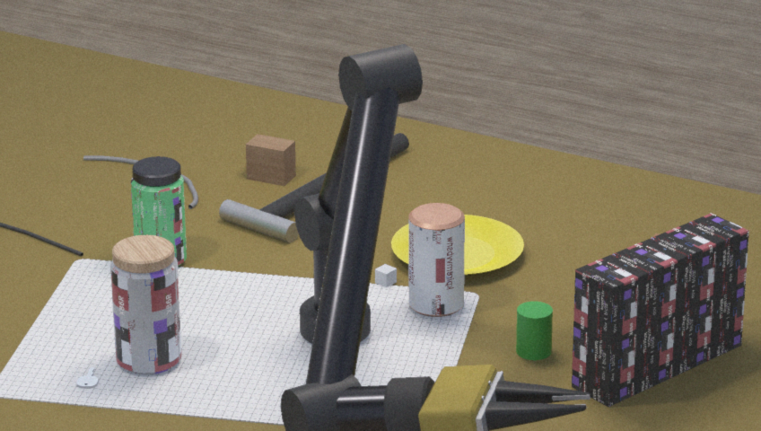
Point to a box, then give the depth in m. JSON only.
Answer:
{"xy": [659, 308], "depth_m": 2.804}

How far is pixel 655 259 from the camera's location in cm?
280.0

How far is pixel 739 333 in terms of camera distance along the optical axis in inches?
114.86

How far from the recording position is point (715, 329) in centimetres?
288.5

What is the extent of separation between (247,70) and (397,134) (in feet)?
8.355

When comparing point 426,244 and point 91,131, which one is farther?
point 91,131

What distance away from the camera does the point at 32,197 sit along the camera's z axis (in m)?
3.295

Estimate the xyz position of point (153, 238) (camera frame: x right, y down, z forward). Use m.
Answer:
(-0.256, 0.026, 2.858)

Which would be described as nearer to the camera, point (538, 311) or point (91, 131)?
point (538, 311)

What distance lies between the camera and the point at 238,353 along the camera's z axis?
2916 mm

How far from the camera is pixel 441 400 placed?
246.8 centimetres

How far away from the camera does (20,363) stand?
2.898m

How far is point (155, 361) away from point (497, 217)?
57.4 cm

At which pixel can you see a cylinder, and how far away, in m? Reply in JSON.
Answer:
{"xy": [534, 330], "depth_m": 2.885}

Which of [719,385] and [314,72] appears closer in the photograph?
[719,385]

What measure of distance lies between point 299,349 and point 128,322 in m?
0.209

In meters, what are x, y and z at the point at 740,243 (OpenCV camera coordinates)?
(0.408, 0.032, 2.861)

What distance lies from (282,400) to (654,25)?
3.752 meters

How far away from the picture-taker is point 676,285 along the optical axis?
9.217 ft
